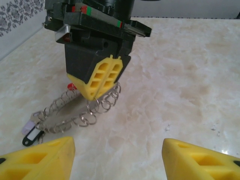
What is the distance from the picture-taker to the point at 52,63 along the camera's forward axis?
1.321 ft

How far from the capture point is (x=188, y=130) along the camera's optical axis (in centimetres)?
23.8

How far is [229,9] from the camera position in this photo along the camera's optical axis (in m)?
0.515

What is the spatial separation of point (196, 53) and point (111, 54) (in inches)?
12.25

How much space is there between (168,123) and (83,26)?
207mm

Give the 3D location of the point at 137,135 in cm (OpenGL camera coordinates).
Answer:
(3.3, -7.3, -24.2)

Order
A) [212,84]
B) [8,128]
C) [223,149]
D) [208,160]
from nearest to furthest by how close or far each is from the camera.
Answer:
[208,160], [223,149], [8,128], [212,84]

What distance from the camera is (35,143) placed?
24.9 cm

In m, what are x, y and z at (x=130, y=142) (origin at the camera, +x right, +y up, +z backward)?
(0.021, -0.081, -0.236)

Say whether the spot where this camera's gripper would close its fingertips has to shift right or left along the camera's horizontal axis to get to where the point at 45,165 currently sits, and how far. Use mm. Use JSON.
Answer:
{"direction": "left", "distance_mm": 31}

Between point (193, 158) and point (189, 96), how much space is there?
0.777 ft

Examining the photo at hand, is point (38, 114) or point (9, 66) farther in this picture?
point (9, 66)

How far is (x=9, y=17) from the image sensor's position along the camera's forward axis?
48.9 centimetres

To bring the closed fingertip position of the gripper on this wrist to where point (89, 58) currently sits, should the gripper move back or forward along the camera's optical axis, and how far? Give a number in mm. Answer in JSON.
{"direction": "forward", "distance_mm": 45}

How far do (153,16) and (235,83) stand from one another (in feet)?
1.431

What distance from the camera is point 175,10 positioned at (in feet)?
1.854

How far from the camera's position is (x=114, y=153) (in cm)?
22.6

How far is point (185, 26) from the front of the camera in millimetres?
470

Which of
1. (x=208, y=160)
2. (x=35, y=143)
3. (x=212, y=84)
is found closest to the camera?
(x=208, y=160)

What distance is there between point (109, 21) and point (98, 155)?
189 millimetres

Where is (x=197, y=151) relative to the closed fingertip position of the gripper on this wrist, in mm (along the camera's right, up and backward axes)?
(39, 4, 22)

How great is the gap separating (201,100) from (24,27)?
624mm

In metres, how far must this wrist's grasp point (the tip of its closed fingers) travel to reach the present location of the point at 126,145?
0.148

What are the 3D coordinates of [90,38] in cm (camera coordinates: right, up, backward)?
(-2.7, 5.1, -14.4)

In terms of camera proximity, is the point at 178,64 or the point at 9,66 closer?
the point at 178,64

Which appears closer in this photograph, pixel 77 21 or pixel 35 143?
pixel 77 21

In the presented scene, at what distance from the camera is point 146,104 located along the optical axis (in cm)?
28.2
